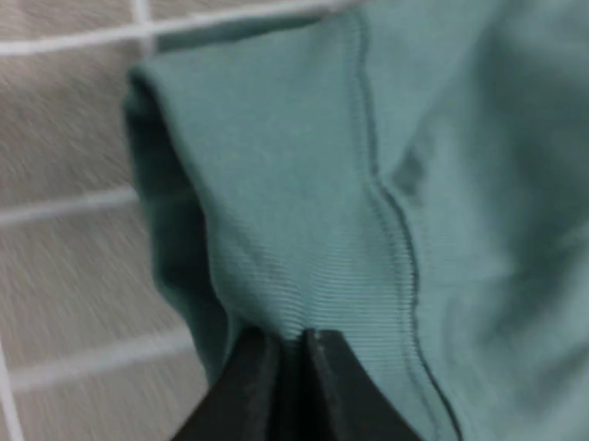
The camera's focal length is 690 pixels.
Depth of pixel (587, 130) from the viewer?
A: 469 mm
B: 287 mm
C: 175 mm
C
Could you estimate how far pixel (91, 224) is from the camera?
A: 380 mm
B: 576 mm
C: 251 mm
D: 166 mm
D
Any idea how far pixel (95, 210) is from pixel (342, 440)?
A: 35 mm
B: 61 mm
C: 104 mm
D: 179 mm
C
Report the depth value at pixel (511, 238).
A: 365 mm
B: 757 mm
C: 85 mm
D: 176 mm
D
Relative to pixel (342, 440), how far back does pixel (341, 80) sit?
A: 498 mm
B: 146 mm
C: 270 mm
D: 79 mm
D
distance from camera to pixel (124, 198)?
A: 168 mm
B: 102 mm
A
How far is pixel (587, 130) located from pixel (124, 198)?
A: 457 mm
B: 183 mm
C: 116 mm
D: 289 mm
C
